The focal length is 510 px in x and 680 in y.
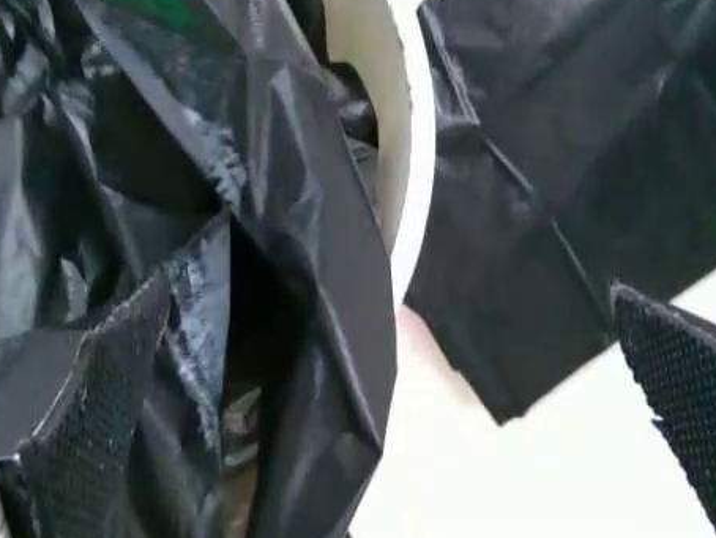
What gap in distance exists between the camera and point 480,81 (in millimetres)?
407

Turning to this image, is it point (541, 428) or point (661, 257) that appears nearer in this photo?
point (661, 257)

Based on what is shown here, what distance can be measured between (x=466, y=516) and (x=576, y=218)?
0.284 meters

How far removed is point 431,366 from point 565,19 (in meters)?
0.300

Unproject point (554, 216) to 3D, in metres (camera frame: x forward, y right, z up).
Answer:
(0.422, 0.158, 0.031)

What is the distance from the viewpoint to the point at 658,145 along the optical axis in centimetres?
37.3

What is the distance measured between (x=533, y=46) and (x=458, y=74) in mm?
62

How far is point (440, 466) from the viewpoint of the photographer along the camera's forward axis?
22.81 inches

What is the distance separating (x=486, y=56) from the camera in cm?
41.0

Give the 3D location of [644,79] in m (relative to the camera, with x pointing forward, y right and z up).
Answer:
(0.367, 0.198, 0.098)

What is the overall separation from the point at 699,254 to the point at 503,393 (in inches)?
7.00

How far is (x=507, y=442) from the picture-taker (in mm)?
523

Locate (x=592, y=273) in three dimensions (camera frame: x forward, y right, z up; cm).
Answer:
(41.9, 18.7, -0.3)

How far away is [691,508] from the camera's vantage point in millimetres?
424

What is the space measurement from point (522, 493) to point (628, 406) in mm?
127

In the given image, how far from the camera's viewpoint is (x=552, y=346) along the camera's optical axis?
1.476 ft

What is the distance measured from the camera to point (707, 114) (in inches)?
13.93

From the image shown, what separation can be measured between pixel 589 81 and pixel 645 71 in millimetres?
36

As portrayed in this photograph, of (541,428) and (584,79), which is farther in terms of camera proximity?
(541,428)

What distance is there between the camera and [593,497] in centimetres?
47.2

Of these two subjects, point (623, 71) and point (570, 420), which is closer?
point (623, 71)
